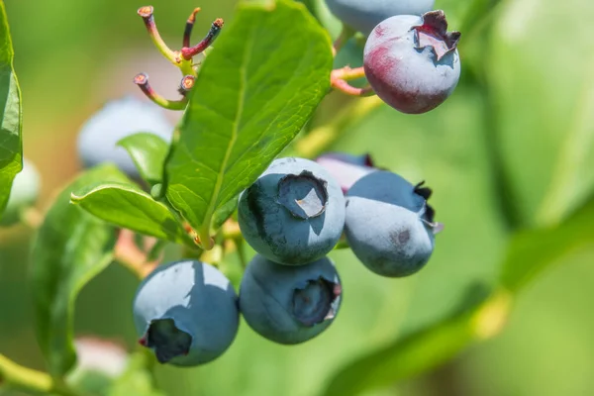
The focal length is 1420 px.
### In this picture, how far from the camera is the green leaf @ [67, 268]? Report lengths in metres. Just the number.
0.242

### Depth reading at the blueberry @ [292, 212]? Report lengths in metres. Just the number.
0.188

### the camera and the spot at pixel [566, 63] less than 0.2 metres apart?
No

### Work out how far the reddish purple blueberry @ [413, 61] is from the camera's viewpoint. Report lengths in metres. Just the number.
0.191

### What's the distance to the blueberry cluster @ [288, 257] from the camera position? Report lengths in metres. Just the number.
0.190

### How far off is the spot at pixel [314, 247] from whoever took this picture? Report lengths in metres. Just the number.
0.190

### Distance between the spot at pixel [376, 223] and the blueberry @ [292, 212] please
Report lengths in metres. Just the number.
0.016

